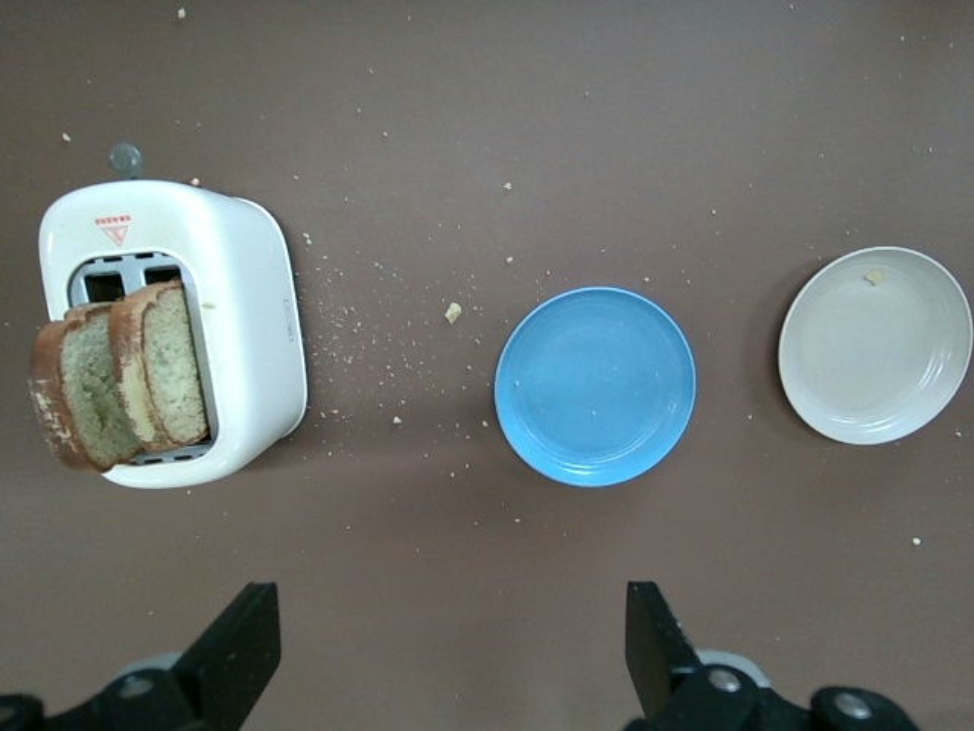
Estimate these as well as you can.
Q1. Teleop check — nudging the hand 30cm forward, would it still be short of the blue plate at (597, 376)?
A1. Yes.

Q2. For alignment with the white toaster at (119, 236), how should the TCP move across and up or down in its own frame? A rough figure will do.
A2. It's 0.25m left and 0.13m up.

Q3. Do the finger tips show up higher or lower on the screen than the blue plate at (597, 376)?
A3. The finger tips are lower in the picture.

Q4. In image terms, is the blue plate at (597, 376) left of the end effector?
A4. No.

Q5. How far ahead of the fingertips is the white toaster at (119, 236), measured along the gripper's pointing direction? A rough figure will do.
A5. The white toaster at (119, 236) is 0.25m ahead.

